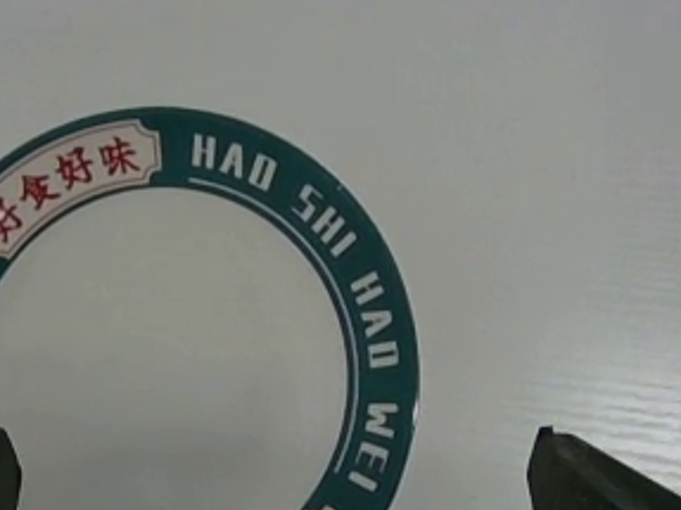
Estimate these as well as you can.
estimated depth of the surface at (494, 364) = 11.8 inches
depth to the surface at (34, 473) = 12.1 inches
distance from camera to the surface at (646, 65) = 12.4 inches
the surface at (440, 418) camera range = 11.7 inches
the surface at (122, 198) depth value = 12.7 inches
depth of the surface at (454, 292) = 12.0 inches
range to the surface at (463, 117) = 12.5 inches
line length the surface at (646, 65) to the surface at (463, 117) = 2.4 inches
